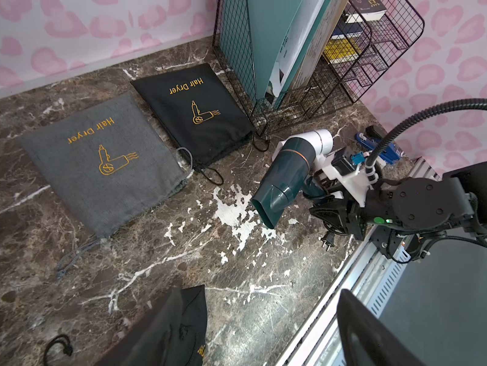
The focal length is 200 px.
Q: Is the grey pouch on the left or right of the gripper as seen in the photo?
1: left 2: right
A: 1
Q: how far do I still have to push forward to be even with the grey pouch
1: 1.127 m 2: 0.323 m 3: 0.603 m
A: 2
